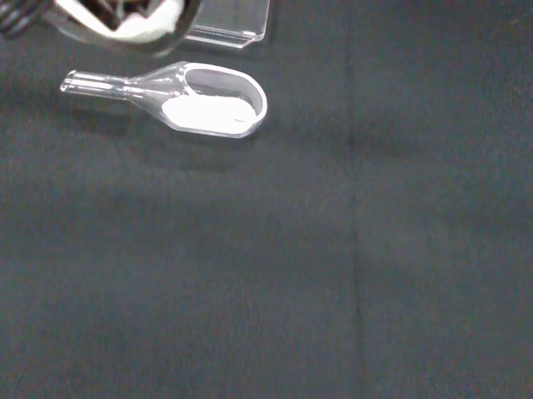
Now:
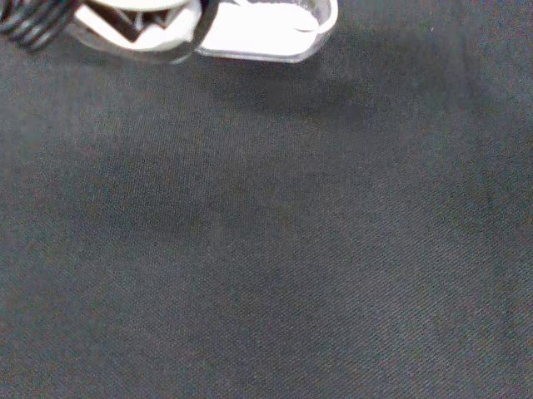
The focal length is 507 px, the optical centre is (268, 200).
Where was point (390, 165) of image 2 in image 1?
[296, 211]
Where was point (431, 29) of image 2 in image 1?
[332, 120]
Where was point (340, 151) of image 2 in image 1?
[264, 201]
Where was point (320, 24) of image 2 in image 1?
[256, 115]
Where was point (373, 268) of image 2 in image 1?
[279, 277]
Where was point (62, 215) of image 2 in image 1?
[77, 237]
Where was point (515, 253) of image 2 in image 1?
[370, 271]
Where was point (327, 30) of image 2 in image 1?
[260, 119]
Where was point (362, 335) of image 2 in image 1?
[269, 319]
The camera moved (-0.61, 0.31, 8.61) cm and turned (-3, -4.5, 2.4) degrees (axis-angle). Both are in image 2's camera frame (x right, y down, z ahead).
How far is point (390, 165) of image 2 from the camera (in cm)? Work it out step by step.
Same point in image 1: (296, 211)
Lens distortion: small
Without the rotation = (296, 211) rotated by (3, 4.5, -2.4) degrees = (336, 182)
Parallax in x = 336 - 390 = -54 px
Pixels from centre = 336 - 268 = 68 px
Depth = (focal length × move right - pixels from centre × move ahead) / parallax = (507 × (-0.61) - 68 × 8.61) / (-54) = (-309.27 - 585.48) / (-54) = -894.75 / (-54) = 16.6 cm
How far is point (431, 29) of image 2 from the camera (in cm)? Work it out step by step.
Same point in image 1: (332, 120)
Lens distortion: small
Without the rotation = (332, 120) rotated by (3, 4.5, -2.4) degrees = (370, 88)
Parallax in x = 370 - 431 = -61 px
Pixels from centre = 370 - 268 = 102 px
Depth = (focal length × move right - pixels from centre × move ahead) / parallax = (507 × (-0.61) - 102 × 8.61) / (-61) = (-309.27 - 878.22) / (-61) = -1187.49 / (-61) = 19.5 cm
